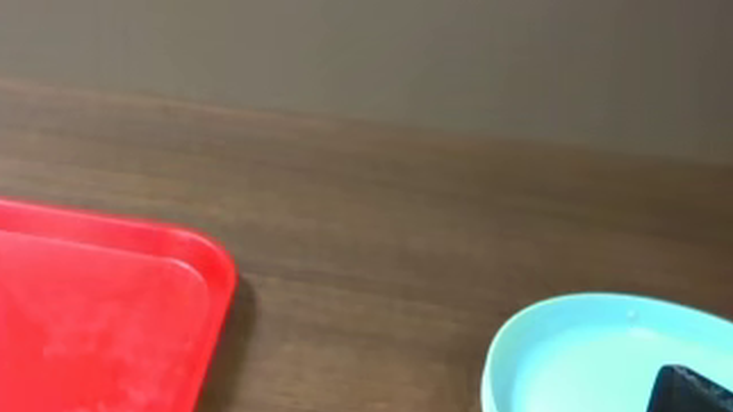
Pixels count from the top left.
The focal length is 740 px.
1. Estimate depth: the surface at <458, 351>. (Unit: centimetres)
39.6
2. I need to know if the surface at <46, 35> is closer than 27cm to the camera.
no
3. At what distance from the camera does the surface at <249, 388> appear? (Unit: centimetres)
35.0
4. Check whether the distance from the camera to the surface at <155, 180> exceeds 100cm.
no
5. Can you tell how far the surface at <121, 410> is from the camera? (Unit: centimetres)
32.6
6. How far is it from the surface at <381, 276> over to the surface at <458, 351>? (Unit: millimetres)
69
